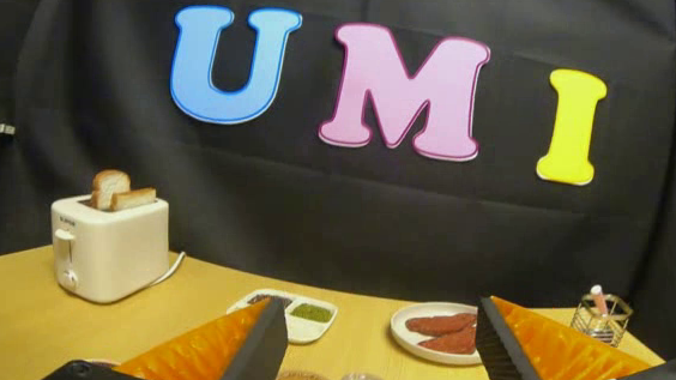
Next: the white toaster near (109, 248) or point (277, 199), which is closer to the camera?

The white toaster near (109, 248)

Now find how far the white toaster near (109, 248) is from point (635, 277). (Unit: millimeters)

1109 millimeters

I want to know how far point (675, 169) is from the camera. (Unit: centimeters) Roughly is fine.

70 centimeters

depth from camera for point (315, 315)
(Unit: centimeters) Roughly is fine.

55 centimeters

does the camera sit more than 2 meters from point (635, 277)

Nope

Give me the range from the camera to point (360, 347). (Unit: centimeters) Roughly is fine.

49 centimeters

